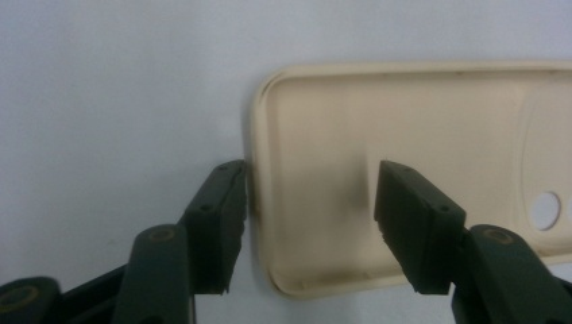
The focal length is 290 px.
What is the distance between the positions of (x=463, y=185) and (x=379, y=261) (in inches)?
1.92

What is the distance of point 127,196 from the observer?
4.11 inches

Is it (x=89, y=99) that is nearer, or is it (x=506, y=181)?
(x=89, y=99)

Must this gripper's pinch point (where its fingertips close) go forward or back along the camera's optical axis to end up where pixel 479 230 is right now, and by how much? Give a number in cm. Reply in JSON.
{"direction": "back", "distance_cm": 4.8}

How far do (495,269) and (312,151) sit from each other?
0.070 meters

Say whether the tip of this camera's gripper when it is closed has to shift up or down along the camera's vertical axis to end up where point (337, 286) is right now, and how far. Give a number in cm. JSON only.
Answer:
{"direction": "down", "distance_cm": 4.5}

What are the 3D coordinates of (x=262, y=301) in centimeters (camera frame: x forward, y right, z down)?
(11.8, -0.9, 5.7)

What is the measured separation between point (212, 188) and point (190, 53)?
54 mm

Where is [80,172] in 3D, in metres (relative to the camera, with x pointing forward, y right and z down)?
(0.101, -0.071, 0.004)

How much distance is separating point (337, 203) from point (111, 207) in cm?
8.4

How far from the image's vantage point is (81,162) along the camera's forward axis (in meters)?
0.100

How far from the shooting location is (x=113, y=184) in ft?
0.338

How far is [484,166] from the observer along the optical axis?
0.127 metres

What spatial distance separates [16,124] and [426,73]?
148 millimetres

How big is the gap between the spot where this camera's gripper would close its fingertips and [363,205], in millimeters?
27

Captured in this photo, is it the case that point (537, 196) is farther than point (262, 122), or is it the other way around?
point (537, 196)

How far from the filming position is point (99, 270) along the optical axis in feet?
0.348

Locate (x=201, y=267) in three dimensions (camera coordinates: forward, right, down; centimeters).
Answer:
(6.6, -1.9, 2.4)

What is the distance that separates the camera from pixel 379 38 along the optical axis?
0.367ft

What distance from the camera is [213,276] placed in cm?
6.7

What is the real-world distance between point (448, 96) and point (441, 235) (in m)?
0.076

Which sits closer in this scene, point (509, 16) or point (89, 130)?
point (89, 130)

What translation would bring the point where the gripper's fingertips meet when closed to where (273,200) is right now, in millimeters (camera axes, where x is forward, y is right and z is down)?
(0, -14, 8)

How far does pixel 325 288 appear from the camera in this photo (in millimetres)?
118

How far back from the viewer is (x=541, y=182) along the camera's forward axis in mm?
133
